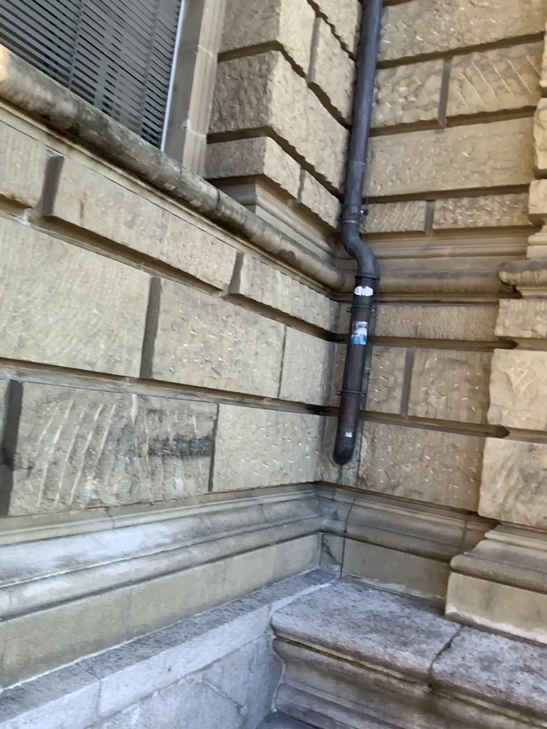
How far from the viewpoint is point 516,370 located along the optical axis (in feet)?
11.3

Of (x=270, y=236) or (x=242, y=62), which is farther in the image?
(x=242, y=62)

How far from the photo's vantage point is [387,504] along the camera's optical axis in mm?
3893

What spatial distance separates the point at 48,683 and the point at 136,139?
1.94m

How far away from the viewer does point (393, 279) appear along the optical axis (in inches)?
160

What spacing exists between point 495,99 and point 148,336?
2.91m

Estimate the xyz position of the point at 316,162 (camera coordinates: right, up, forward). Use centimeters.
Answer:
(28, 126, 391)

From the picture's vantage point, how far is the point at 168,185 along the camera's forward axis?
253 cm

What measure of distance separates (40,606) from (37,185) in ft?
4.55

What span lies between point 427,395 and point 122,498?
7.02 feet

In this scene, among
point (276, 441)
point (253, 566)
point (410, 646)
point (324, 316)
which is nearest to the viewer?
point (410, 646)

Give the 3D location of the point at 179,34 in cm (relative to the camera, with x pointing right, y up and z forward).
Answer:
(-55, 192, 358)

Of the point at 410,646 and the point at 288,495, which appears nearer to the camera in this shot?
the point at 410,646

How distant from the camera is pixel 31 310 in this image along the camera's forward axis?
199 cm

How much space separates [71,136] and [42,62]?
947 millimetres

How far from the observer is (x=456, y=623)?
314 cm

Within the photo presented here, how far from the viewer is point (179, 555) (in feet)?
8.64

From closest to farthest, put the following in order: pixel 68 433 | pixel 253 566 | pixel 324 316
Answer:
1. pixel 68 433
2. pixel 253 566
3. pixel 324 316

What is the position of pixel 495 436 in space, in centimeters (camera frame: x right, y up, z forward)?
(129, -46, 347)

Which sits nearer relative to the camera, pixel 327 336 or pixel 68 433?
pixel 68 433

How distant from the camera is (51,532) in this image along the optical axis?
2215mm

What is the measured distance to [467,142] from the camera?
13.1 feet

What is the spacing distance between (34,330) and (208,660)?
62.2 inches
